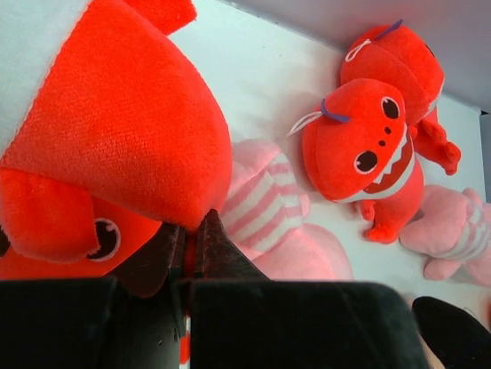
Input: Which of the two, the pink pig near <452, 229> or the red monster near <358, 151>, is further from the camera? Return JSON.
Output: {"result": "pink pig"}
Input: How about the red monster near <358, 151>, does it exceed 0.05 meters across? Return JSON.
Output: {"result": true}
